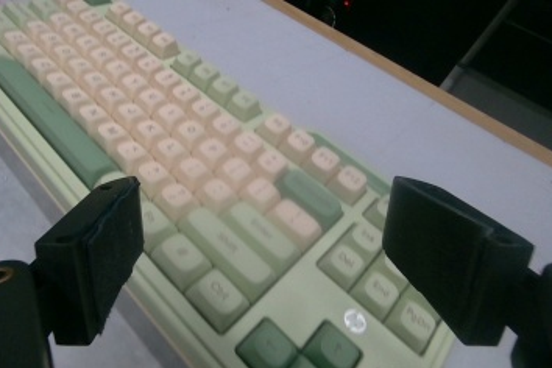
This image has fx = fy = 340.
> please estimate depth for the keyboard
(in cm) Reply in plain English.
Approximately 15 centimetres.
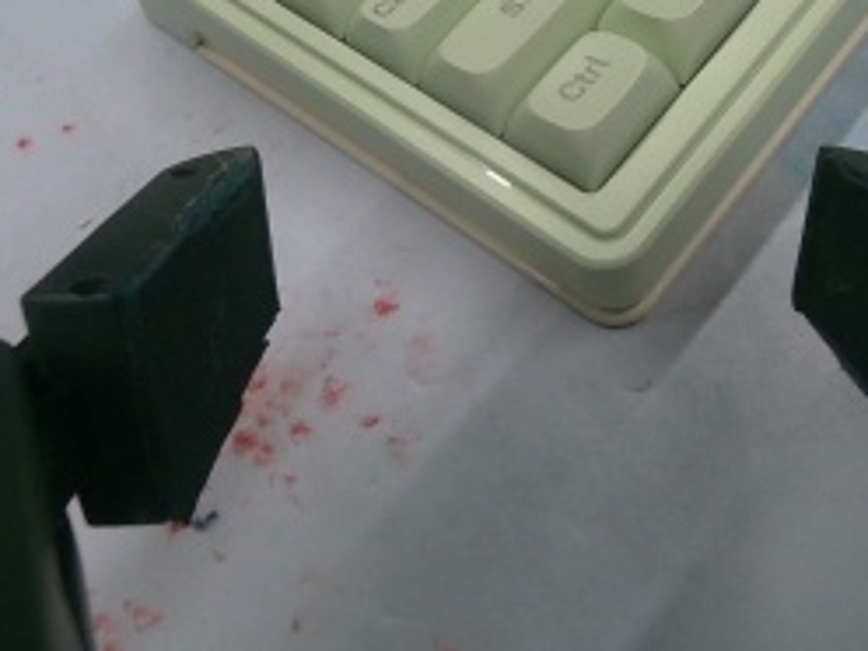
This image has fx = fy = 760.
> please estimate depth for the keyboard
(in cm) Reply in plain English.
Approximately 12 centimetres.
